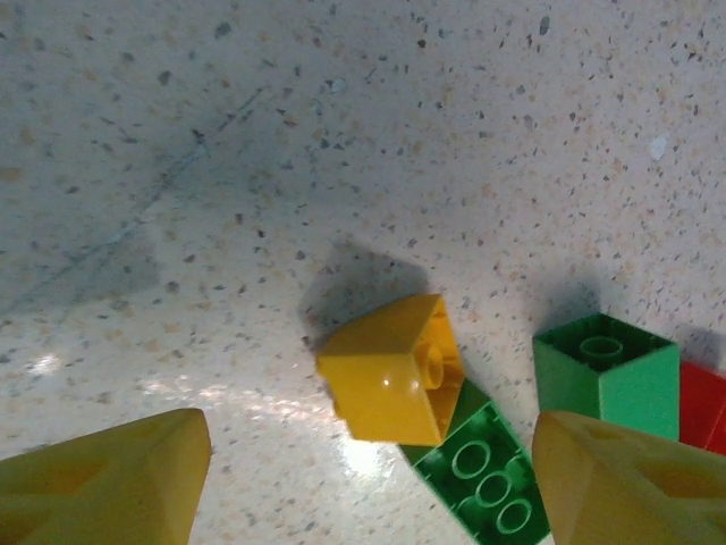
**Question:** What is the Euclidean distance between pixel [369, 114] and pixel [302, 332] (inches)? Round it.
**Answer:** about 3 inches

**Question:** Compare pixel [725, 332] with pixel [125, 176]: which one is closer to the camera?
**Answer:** pixel [125, 176]

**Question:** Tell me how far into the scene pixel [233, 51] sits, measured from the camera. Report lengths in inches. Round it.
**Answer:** about 4 inches

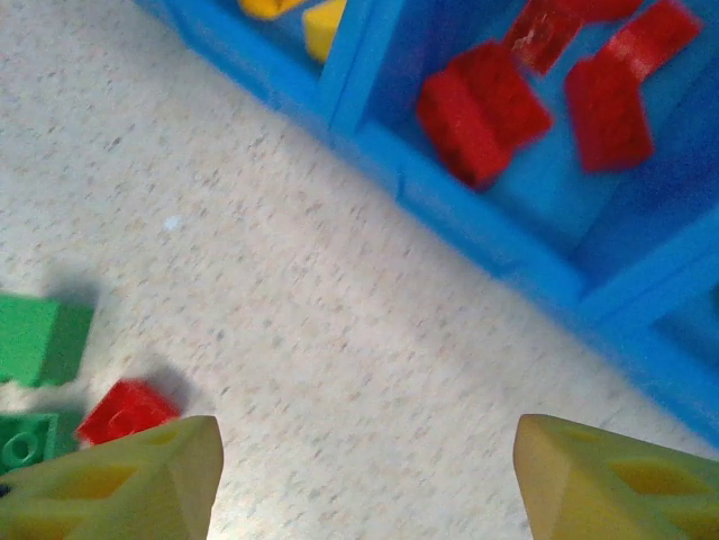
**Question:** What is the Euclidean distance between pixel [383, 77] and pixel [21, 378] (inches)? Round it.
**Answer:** about 9 inches

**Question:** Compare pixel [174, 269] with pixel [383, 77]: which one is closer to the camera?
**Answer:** pixel [383, 77]

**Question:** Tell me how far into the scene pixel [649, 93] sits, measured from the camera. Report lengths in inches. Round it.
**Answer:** about 11 inches

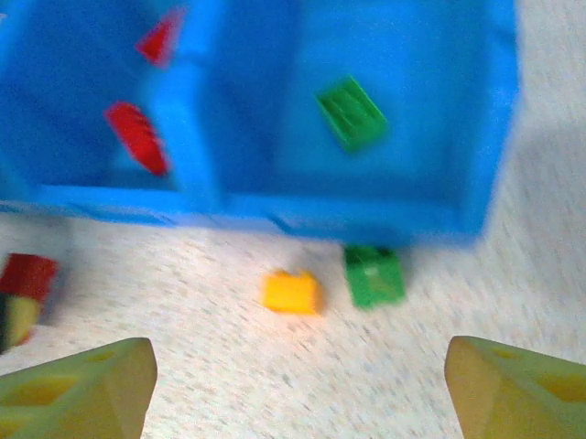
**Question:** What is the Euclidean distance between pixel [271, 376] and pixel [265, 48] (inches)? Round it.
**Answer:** about 9 inches

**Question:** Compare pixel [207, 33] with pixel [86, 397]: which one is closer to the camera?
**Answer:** pixel [86, 397]

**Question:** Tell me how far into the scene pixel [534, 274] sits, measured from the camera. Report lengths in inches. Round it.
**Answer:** about 8 inches

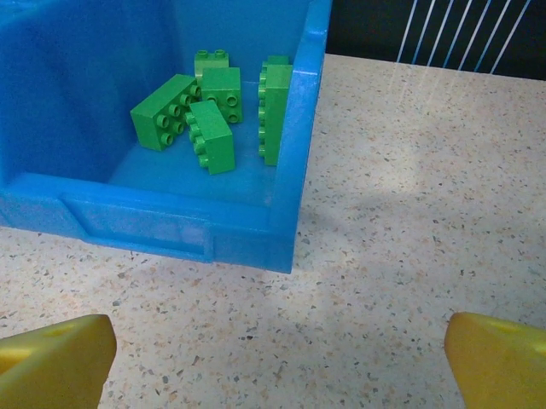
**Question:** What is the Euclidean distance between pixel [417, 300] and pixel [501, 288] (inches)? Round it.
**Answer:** about 2 inches

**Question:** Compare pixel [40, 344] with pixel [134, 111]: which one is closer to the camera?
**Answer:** pixel [40, 344]

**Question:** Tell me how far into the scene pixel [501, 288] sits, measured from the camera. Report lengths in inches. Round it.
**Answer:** about 8 inches

